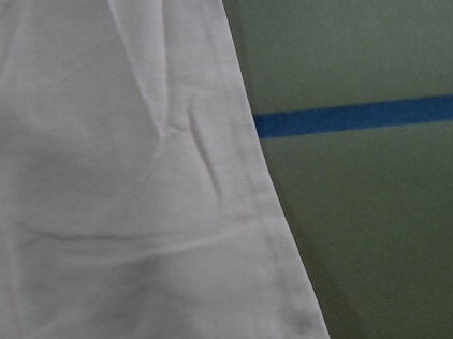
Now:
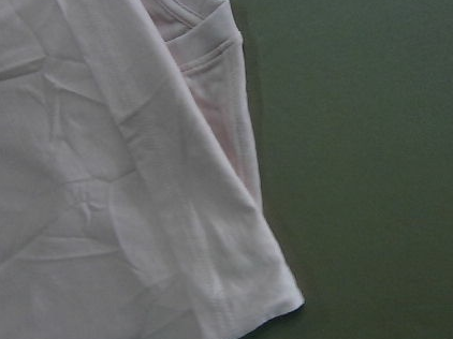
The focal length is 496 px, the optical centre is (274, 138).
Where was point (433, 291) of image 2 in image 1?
out of view
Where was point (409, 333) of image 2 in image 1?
out of view
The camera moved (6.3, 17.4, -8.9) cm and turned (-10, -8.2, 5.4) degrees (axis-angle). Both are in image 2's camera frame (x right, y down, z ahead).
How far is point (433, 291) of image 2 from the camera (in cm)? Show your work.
Same point in image 1: out of view, so can't triangulate
Depth: about 26.3 cm
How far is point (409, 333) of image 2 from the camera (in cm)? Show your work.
Same point in image 1: out of view, so can't triangulate
Depth: about 26.7 cm
